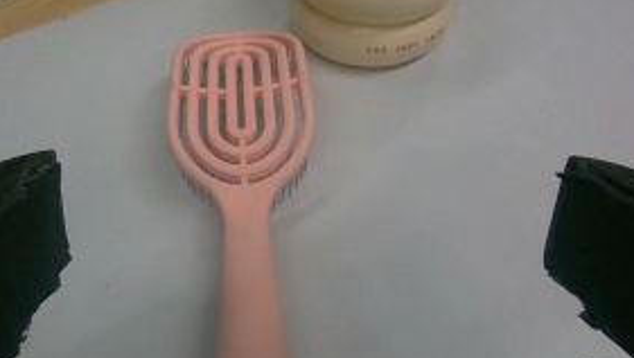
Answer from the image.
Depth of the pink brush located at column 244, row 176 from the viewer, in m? 0.224 m
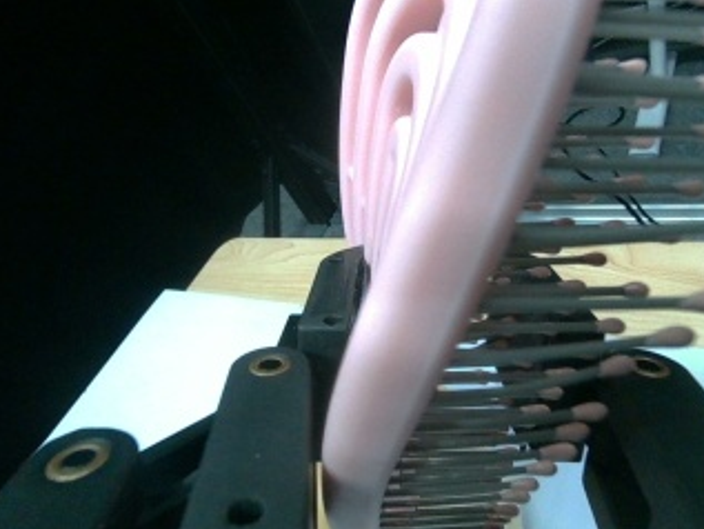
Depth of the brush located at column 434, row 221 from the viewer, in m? 0.045 m
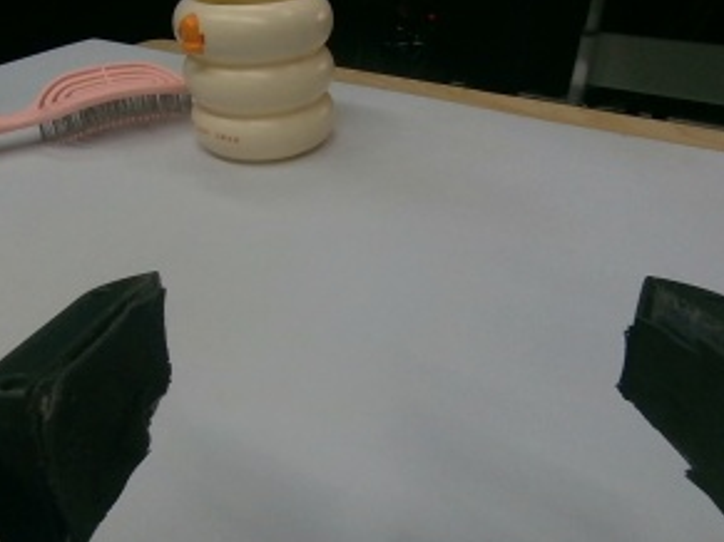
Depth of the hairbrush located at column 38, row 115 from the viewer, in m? 0.378 m
